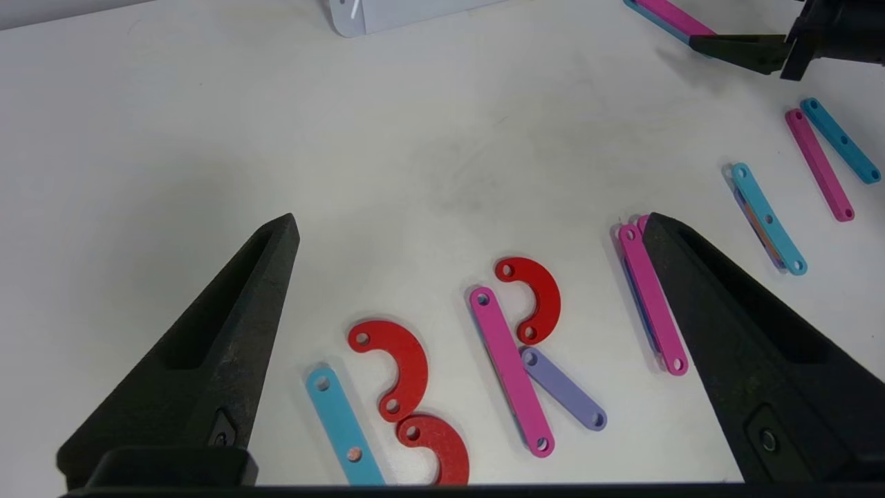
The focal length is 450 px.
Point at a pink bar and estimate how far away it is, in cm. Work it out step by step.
Location: (821, 170)
Endpoints: (791, 110), (847, 220)
Size in pixels = √((847 − 791)² + (220 − 110)²) = 123 px
Actual size ≈ 12.6 cm
Distance from the camera = focal length × actual size / size in pixels = 450 × 12.6 / 123 = 46.1 cm
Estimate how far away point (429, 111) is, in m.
0.365
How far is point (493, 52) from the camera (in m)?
0.394
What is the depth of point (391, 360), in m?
0.316
